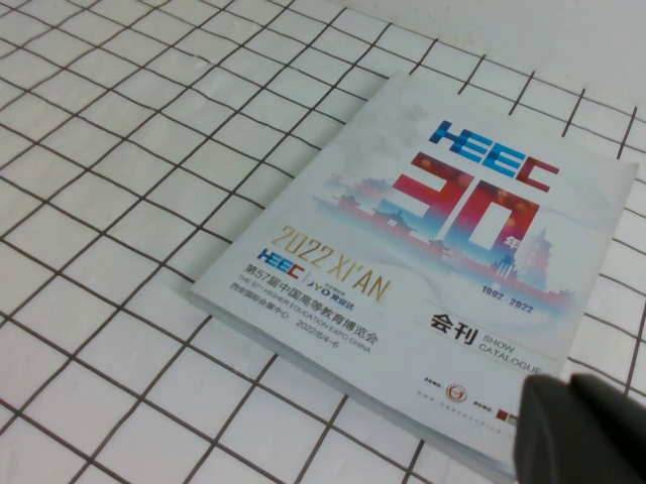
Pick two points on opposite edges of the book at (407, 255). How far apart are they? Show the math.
True span ≈ 21.7 cm
Edges: (276, 199), (577, 329)
Apparent span = sqrt((577 - 276)^2 + (329 - 199)^2) = 328 px
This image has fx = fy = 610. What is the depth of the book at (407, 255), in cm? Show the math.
Distance = focal length * true span / apparent span = 610 * 21.7 / 328 = 40.4 cm
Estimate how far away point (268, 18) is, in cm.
59.8
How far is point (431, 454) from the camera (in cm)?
34.3
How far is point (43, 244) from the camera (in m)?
0.405
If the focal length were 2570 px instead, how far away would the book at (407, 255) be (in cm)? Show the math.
Distance = focal length * true span / apparent span = 2570 * 21.7 / 328 = 170.0 cm
